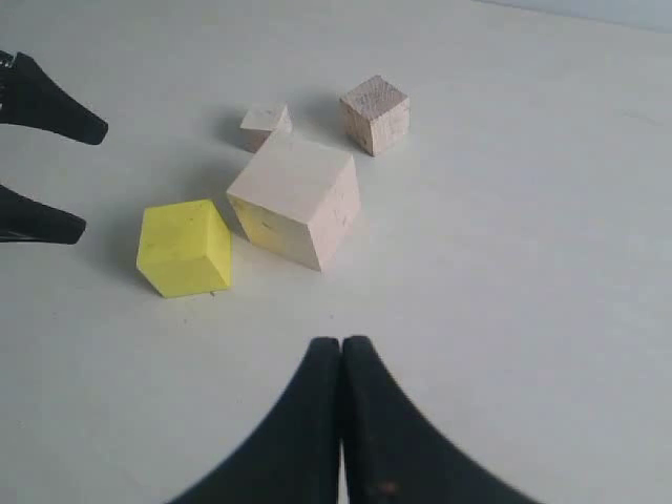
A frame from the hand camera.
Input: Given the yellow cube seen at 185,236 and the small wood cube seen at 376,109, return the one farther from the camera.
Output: small wood cube
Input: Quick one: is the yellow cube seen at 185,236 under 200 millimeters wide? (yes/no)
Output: yes
